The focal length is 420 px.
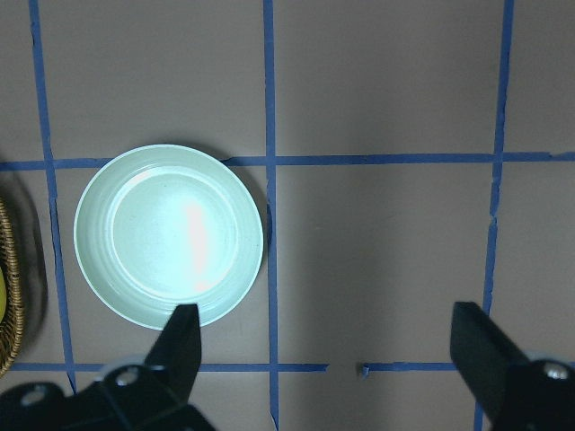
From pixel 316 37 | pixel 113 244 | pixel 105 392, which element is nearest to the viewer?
pixel 105 392

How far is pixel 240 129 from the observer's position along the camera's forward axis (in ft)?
1.436

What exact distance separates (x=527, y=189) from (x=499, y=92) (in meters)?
0.106

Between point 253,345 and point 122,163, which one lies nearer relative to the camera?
point 122,163

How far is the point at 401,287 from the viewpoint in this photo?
1.520 feet

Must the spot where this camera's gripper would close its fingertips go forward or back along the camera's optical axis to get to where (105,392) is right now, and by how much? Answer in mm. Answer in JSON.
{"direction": "back", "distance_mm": 65}

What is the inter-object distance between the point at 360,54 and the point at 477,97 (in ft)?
0.417

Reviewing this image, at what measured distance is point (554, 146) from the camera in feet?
1.428

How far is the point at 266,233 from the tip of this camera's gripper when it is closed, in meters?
0.300

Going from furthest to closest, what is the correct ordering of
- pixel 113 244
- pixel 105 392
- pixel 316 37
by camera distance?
pixel 113 244 → pixel 316 37 → pixel 105 392

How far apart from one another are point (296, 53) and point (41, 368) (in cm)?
45.9

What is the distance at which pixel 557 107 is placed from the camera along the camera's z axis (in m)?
0.428

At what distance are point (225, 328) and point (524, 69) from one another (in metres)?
0.417

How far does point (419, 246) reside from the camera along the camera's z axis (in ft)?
1.493

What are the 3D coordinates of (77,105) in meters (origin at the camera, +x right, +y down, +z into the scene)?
(-0.226, -0.112, 0.437)

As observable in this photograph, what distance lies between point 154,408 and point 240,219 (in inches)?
14.25

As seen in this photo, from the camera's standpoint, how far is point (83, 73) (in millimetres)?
431

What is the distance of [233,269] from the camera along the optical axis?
453 millimetres

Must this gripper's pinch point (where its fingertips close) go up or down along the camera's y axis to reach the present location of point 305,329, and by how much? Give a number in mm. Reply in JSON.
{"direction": "down", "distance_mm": 92}

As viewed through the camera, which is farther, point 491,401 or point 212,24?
point 212,24

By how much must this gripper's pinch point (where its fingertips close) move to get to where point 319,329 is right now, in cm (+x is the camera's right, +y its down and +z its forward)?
(1.6, 9.2, 31.4)

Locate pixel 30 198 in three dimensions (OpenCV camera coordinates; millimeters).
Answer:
(-287, -16, 454)

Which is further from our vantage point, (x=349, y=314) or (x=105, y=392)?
(x=349, y=314)

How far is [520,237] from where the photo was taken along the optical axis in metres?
0.452

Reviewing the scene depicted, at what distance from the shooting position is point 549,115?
1.410ft

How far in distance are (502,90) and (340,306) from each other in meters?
0.283

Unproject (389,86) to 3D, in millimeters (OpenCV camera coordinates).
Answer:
(96, -129, 427)
